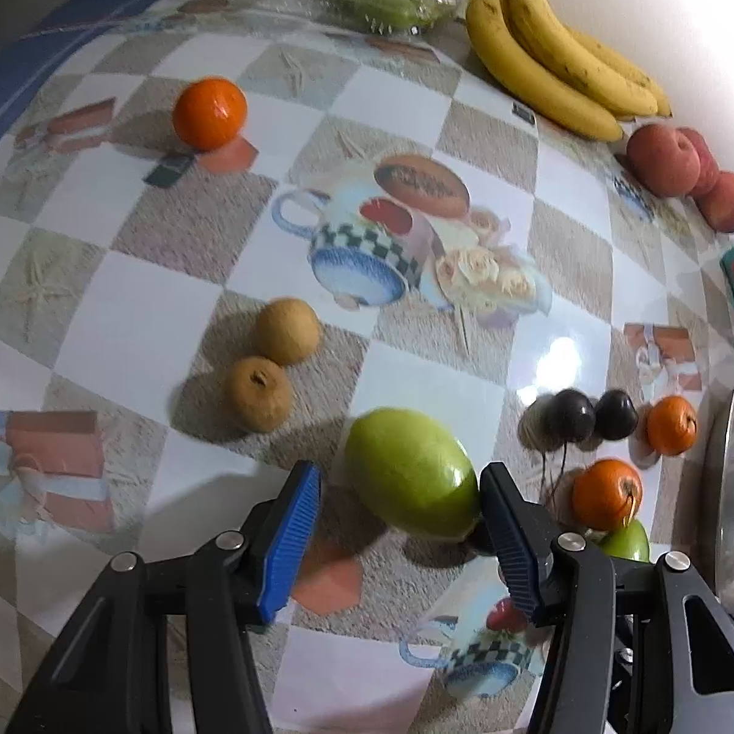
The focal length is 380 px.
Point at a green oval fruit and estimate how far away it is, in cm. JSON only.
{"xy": [411, 473], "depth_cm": 11.0}
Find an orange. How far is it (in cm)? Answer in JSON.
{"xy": [211, 109], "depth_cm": 12.7}
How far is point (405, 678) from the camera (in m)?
0.124
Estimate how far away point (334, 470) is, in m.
0.141
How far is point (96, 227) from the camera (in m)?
0.129
